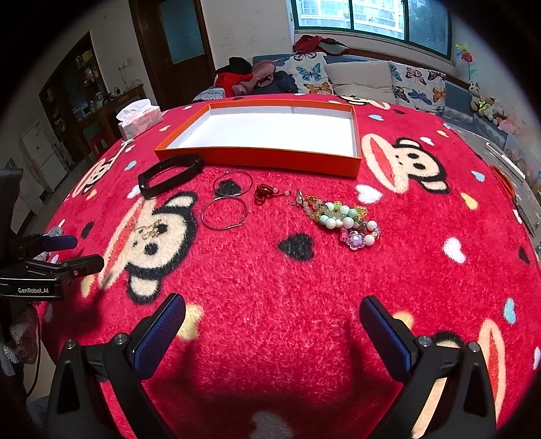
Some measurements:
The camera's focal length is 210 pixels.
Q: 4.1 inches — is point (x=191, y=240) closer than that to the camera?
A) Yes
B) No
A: B
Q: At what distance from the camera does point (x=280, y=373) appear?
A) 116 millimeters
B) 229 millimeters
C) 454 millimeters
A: A
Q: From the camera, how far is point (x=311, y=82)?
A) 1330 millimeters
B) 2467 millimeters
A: A
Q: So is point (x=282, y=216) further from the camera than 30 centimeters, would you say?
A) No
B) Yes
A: A
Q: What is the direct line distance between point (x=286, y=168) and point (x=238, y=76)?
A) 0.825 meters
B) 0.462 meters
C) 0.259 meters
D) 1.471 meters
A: D
